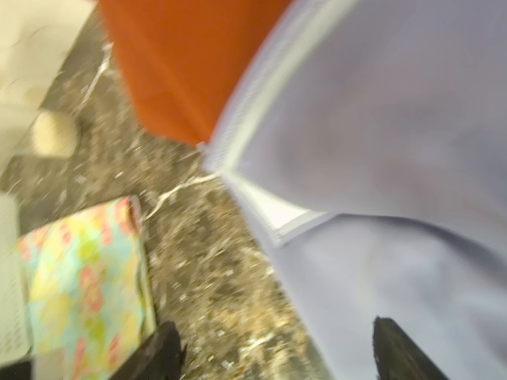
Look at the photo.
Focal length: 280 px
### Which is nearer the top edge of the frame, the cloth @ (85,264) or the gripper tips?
The cloth @ (85,264) is nearer the top of the frame than the gripper tips.

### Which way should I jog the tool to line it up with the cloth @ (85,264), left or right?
Left, I think.

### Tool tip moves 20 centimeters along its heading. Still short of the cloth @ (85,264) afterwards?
Yes.

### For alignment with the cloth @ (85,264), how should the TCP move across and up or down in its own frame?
Go 28.2 centimeters left and 19.7 centimeters down.

